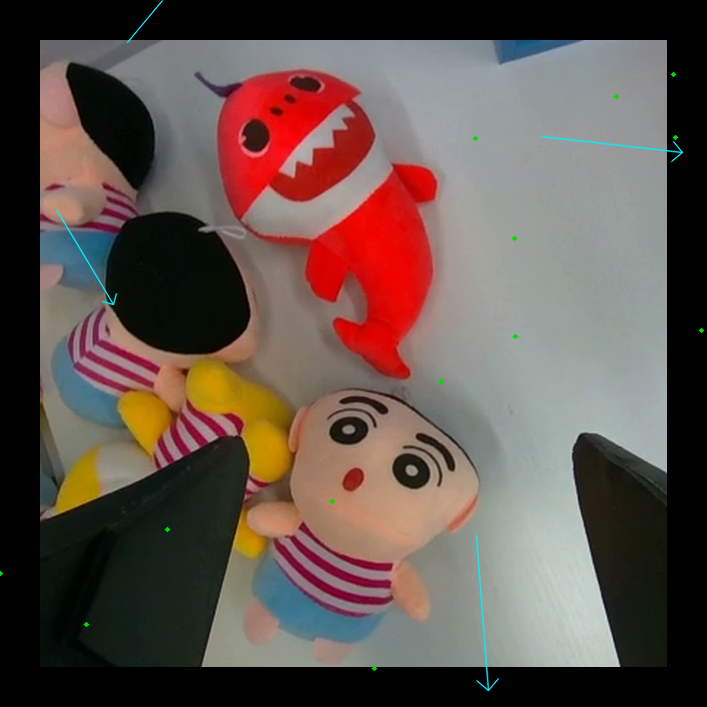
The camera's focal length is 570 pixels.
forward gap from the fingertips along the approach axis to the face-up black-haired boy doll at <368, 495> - 7.9 centimeters
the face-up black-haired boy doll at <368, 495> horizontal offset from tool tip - Left by 2.3 centimeters
